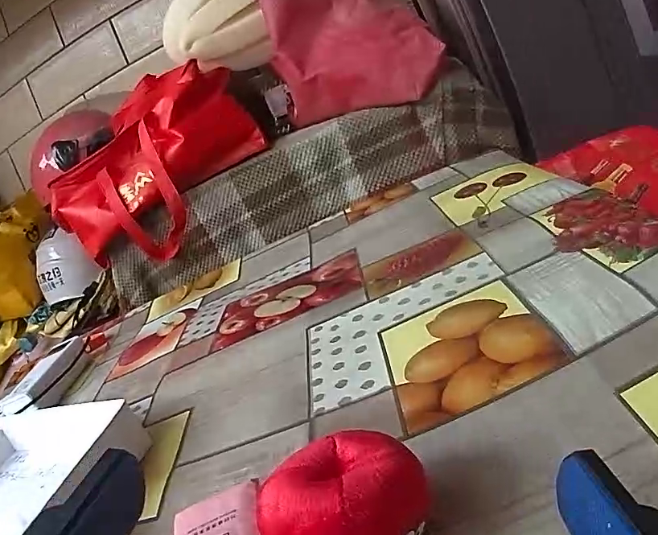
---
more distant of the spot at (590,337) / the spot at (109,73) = spot at (109,73)
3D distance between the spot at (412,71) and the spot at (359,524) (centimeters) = 67
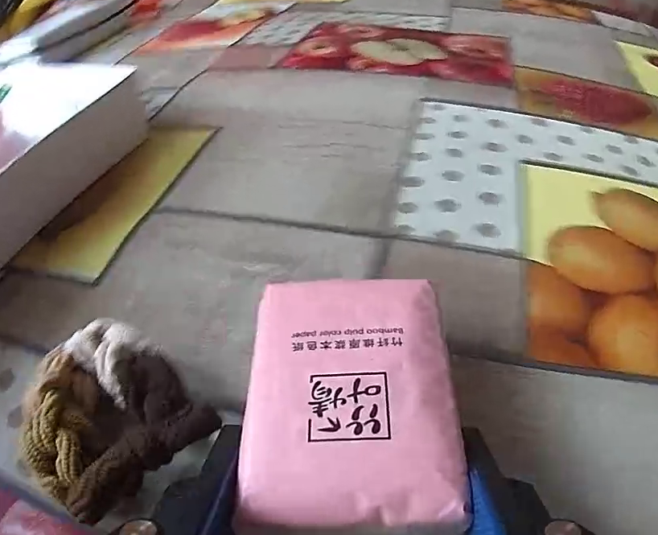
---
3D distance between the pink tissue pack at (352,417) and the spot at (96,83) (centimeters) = 23
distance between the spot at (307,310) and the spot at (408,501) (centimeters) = 6
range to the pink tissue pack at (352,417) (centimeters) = 10
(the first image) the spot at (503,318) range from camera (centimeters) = 30
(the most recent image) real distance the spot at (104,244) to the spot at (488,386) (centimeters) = 16
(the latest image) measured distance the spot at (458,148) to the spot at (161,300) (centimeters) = 16
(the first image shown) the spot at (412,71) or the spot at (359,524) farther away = spot at (412,71)
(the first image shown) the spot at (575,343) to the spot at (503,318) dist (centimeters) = 6
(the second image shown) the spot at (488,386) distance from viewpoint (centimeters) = 14
